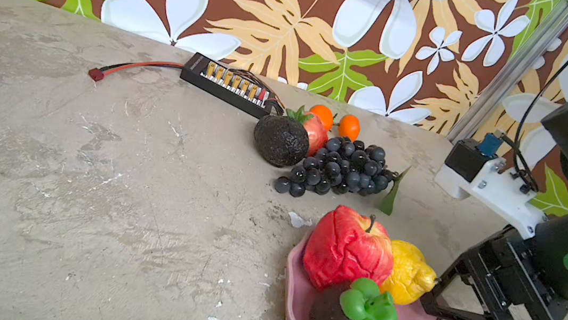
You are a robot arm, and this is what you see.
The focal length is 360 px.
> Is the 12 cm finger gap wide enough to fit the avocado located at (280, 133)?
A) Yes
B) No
A
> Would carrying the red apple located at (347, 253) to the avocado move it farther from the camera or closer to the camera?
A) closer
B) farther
B
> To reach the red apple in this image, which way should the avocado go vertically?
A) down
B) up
A
